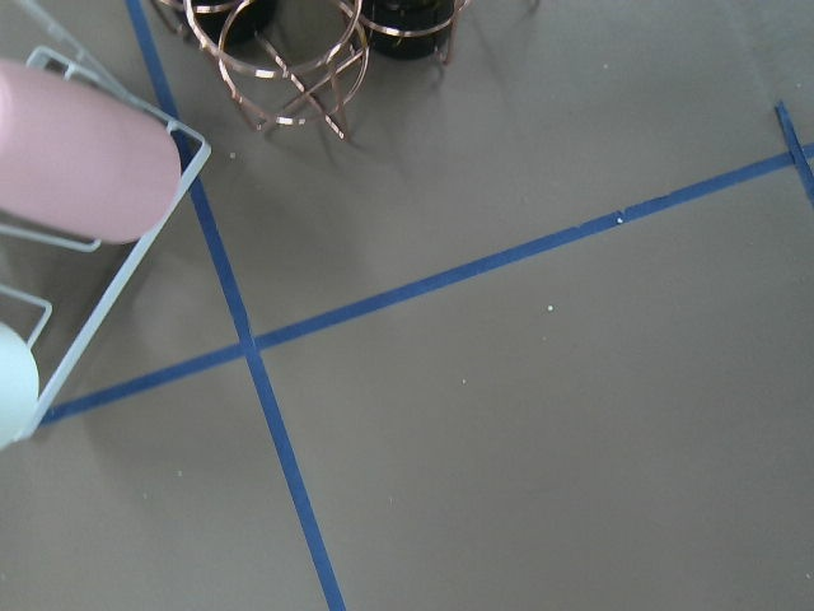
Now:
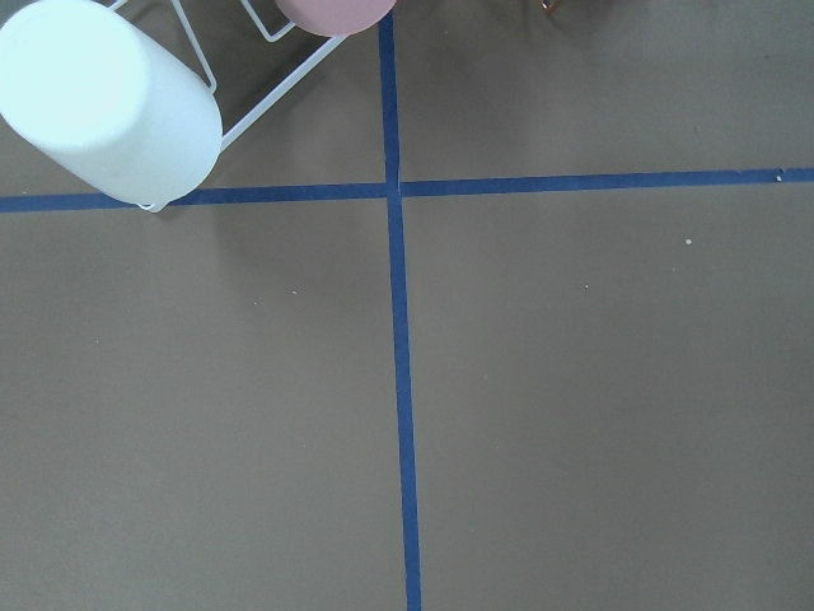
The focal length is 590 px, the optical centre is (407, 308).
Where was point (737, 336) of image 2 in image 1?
[629, 385]
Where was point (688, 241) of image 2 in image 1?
[550, 307]
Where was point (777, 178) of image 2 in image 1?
[618, 221]
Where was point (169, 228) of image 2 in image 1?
[45, 449]
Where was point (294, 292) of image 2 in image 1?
[180, 474]
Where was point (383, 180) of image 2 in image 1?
[237, 340]
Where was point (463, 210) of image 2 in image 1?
[322, 345]
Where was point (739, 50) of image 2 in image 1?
[541, 115]
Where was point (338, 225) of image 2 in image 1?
[206, 397]
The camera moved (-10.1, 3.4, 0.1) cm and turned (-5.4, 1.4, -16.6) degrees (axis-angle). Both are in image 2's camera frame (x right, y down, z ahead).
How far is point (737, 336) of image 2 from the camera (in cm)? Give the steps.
In image 1: (629, 385)
Lens distortion: small
With the camera's turn undone = (629, 385) rotated by (5.4, -1.4, 16.6) degrees = (588, 386)
Disparity in x = 588 - 737 = -149 px
Pixels from centre = 588 - 407 = 181 px
Depth = (focal length · move right - pixels from centre · move ahead) / disparity = (590 · (-10.1) - 181 · 0.1) / (-149) = (-5959 - 18.1) / (-149) = -5977.1 / (-149) = 40.1 cm
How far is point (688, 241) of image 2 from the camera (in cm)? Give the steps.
In image 1: (550, 307)
Lens distortion: small
With the camera's turn undone = (550, 307) rotated by (5.4, -1.4, 16.6) degrees = (538, 291)
Disparity in x = 538 - 688 = -150 px
Pixels from centre = 538 - 407 = 131 px
Depth = (focal length · move right - pixels from centre · move ahead) / disparity = (590 · (-10.1) - 131 · 0.1) / (-150) = (-5959 - 13.1) / (-150) = -5972.1 / (-150) = 39.8 cm
